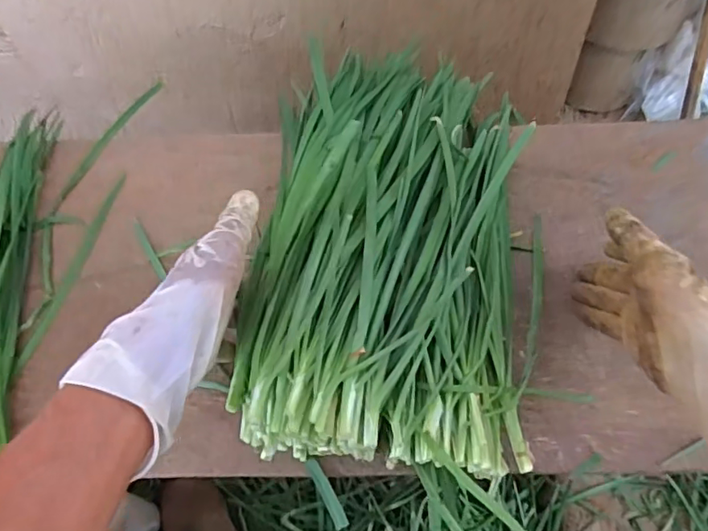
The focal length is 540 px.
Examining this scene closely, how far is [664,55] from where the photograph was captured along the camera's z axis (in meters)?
0.855

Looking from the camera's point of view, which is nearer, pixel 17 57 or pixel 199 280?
pixel 199 280

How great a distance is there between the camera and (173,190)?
0.566 metres

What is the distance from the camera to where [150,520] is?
2.700ft

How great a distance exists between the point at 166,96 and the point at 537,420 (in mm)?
750

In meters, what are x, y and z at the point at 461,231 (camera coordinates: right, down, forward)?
(0.086, -0.027, 0.425)

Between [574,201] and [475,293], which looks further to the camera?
[574,201]

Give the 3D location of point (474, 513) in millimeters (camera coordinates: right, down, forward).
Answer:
(182, 373, 800)

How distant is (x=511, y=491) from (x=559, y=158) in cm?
53.0

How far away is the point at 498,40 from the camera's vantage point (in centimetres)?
78.4

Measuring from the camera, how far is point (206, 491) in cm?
81.6

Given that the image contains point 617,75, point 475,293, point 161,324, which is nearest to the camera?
point 161,324

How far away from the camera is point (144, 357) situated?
0.937ft

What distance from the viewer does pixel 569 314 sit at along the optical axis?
46.0 cm

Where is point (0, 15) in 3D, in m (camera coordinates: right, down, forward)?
(-0.462, -0.328, 0.737)

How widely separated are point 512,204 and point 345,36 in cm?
40.9

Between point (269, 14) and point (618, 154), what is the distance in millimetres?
500

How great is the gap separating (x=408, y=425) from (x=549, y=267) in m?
0.212

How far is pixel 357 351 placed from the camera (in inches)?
14.07

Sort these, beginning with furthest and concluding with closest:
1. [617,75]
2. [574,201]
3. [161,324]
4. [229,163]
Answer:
[617,75]
[229,163]
[574,201]
[161,324]

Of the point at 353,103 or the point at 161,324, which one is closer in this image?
the point at 161,324

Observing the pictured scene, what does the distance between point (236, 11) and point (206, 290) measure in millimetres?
561

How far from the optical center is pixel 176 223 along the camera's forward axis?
54.3cm
